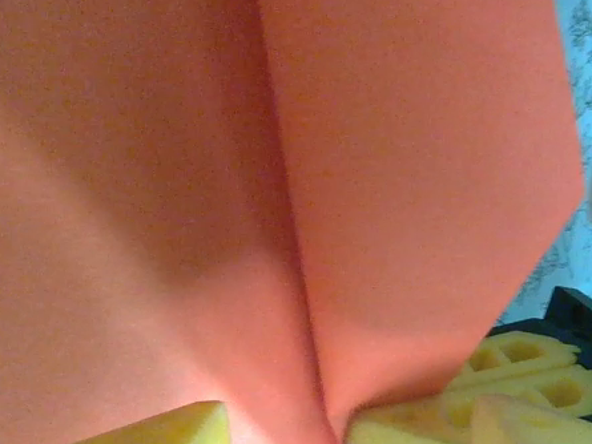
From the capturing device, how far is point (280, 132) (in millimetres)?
105

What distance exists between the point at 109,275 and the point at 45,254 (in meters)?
0.011

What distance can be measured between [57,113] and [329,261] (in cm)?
5.8

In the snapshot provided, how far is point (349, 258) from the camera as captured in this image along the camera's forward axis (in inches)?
4.32

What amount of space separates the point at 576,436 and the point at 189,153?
0.256ft

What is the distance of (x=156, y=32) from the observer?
8.9 centimetres

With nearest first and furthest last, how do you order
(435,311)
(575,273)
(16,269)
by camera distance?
(16,269), (435,311), (575,273)

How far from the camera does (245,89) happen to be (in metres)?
0.101

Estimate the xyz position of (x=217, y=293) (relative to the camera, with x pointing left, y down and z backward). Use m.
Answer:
(0.016, 0.015, -0.107)

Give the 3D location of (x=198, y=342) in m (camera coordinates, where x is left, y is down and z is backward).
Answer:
(0.020, 0.025, -0.107)

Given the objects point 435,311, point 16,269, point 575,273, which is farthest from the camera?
point 575,273

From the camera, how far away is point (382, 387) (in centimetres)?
12.3

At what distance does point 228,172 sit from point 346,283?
3.5cm

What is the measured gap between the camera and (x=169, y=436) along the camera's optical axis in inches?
3.07

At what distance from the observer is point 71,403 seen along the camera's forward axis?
0.093 m

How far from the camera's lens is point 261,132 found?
0.105 metres

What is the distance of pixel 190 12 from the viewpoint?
3.59 inches

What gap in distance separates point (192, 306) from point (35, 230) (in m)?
0.032

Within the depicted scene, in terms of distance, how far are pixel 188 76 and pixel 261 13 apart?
0.71 inches

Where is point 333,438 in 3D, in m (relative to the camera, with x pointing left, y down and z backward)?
(-0.010, 0.057, -0.135)

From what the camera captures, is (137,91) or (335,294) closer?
(137,91)

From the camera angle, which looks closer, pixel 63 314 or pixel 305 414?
pixel 63 314

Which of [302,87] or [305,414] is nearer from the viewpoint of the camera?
[302,87]
